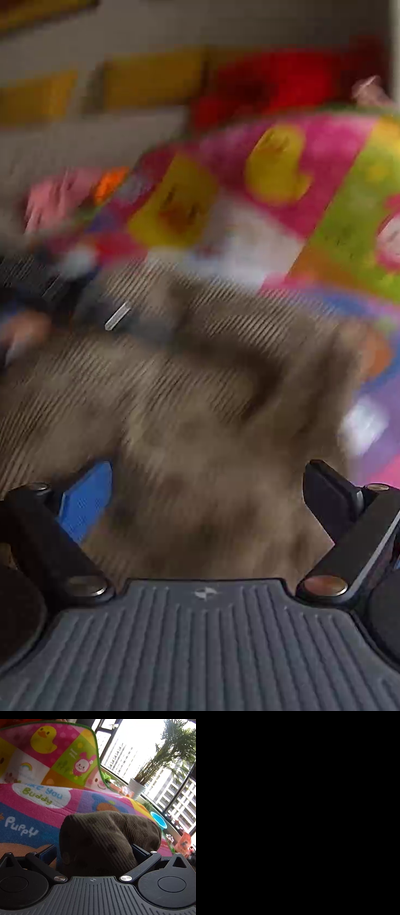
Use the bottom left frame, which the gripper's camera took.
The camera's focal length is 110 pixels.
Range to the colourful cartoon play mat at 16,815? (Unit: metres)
0.162 metres
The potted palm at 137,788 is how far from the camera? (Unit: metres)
1.667 metres
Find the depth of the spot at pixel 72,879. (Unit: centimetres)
6.0 centimetres
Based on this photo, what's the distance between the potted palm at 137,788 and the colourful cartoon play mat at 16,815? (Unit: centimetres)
174.7 centimetres
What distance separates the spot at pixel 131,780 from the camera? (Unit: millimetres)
1707 millimetres
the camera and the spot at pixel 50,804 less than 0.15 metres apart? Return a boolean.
False
